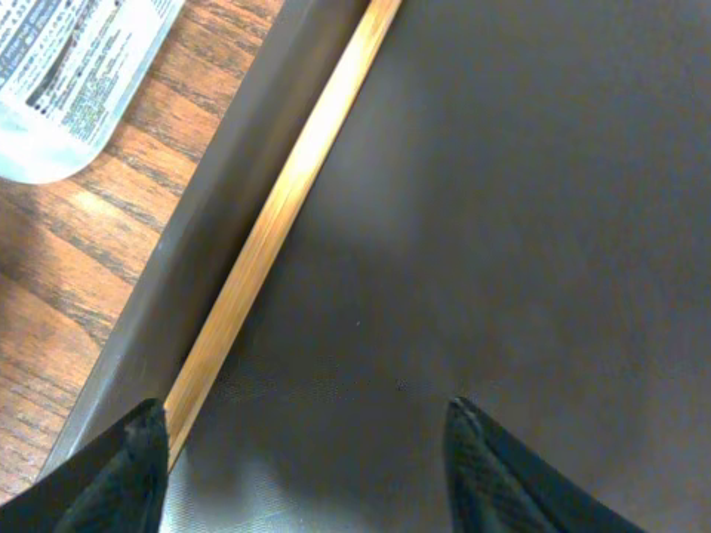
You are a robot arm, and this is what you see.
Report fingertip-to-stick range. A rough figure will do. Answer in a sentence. The stick lies roughly 3 inches from the fingertips.
